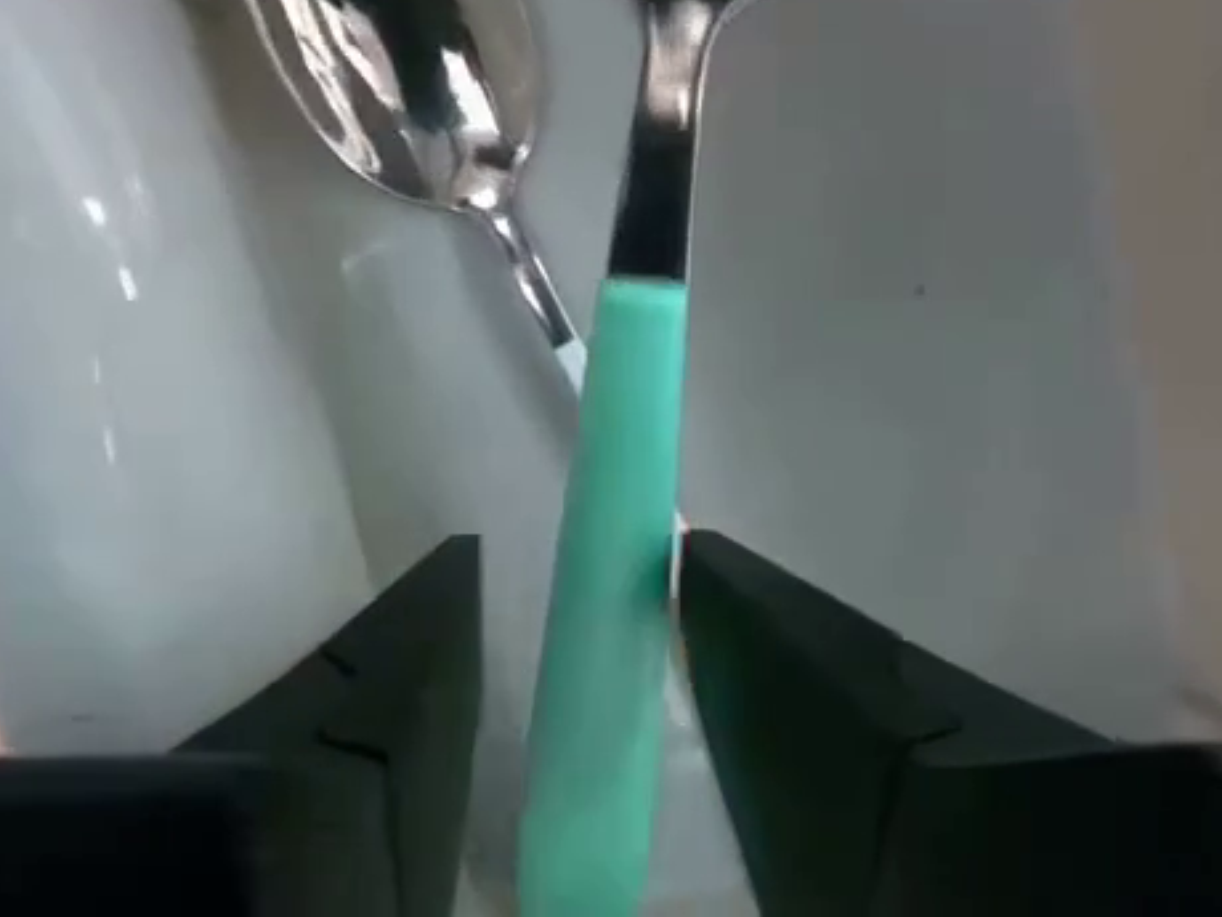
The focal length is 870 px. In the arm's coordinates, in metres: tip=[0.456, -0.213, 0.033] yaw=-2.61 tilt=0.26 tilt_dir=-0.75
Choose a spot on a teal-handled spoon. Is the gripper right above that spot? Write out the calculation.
Teal-handled spoon: at (604, 466)
Where the gripper would land: (601, 581)
Gap right in the picture ≈ 0.000 m
Gap up in the picture ≈ 0.016 m
Picture right, in the arm's axes = (cos(yaw), sin(yaw)) = (cos(-2.61), sin(-2.61)) = (-0.862, -0.507)
Picture up, in the arm's axes = (-sin(yaw), cos(yaw)) = (0.507, -0.862)
Move = gap right × picture right + gap up × picture up = 0.000 × (-0.862, -0.507) + 0.016 × (0.507, -0.862) = (0.008, -0.014) m
New position = tip + move = (0.456, -0.213) + (0.008, -0.014) = (0.464, -0.227) m
Distance to move = √(0.008² + (-0.014)²) = 0.016 m
Lined up (within 0.02 m)? 0.016 < 0.02, so yes
